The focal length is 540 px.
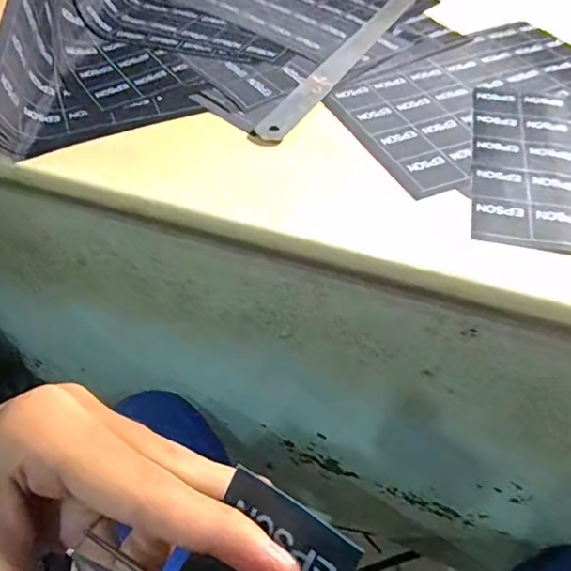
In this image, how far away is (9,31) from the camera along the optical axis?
0.42 meters

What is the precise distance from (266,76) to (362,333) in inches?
10.13

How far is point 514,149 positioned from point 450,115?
66 millimetres

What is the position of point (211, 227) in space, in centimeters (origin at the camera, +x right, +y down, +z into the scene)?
(-5.8, -4.5, 41.7)

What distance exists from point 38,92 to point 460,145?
0.37m

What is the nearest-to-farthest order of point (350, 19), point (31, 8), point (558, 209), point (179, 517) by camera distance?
point (179, 517)
point (558, 209)
point (31, 8)
point (350, 19)

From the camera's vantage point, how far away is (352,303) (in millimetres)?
444

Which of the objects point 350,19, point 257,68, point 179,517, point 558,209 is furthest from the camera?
point 350,19

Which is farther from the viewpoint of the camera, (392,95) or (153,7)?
(153,7)

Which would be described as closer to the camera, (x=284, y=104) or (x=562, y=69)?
(x=284, y=104)

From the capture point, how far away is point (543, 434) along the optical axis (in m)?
0.49

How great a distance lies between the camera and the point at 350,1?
24.84 inches

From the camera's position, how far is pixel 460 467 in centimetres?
59.5

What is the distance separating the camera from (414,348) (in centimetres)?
45.8

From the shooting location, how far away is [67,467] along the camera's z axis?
14.1 cm

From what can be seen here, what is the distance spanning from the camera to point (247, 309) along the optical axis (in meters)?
0.50

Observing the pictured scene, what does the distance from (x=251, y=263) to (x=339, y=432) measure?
11.16 inches

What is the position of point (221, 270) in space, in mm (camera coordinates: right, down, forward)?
(-56, -13, 467)

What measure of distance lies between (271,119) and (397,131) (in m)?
0.11

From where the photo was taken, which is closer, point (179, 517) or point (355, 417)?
point (179, 517)

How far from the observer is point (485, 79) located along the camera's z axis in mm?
525

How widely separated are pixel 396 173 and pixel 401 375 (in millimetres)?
181

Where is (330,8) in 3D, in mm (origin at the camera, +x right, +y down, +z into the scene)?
(49, -311, 616)
